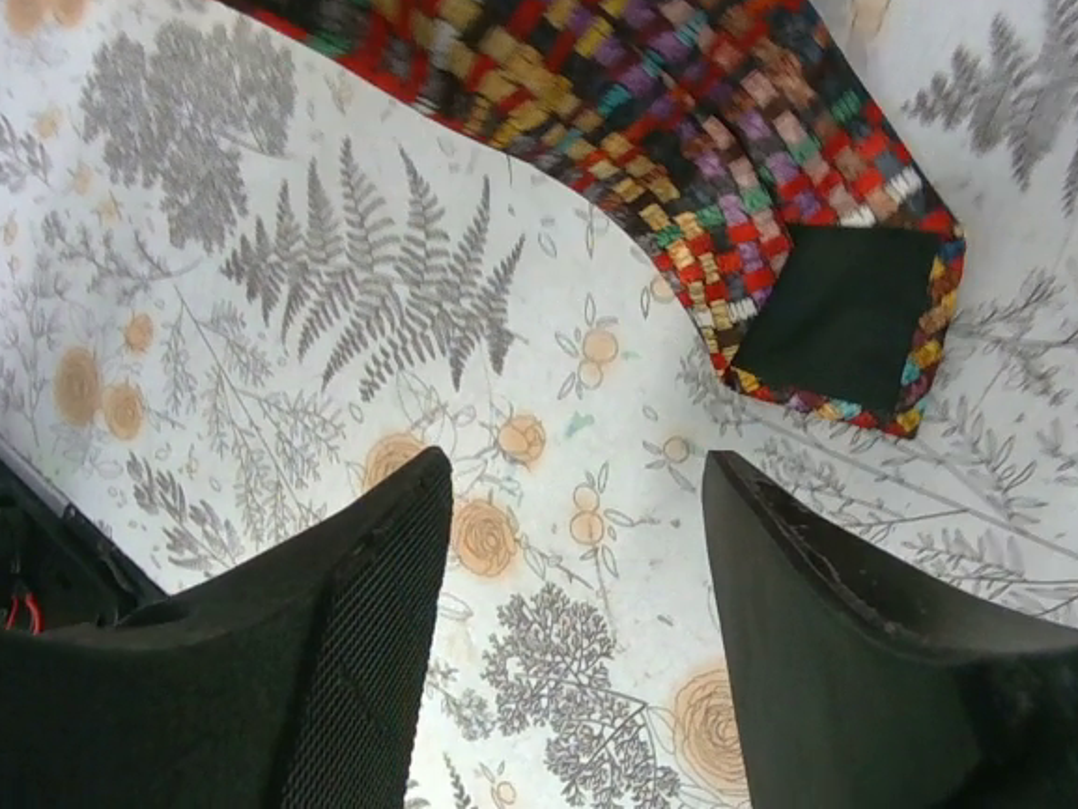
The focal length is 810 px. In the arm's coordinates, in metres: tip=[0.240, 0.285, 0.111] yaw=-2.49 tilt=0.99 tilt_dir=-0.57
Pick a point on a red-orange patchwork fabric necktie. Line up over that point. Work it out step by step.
Red-orange patchwork fabric necktie: pixel (671, 79)
Where the gripper would land: (755, 438)
Offset right in the image ≈ 0.002 m
Offset up in the image ≈ 0.088 m
Image right, in the arm's axes = (cos(yaw), sin(yaw)) = (cos(-2.49), sin(-2.49)) = (-0.795, -0.606)
Image up, in the arm's axes = (-sin(yaw), cos(yaw)) = (0.606, -0.795)
Move = offset right × image right + offset up × image up = 0.002 × (-0.795, -0.606) + 0.088 × (0.606, -0.795) = (0.052, -0.071) m
Target = tip + move = (0.240, 0.285) + (0.052, -0.071) = (0.292, 0.214) m
Distance to move = √(0.052² + (-0.071)²) = 0.088 m
Lined up before the move (within 0.02 m)? 0.088 ≥ 0.02, so no
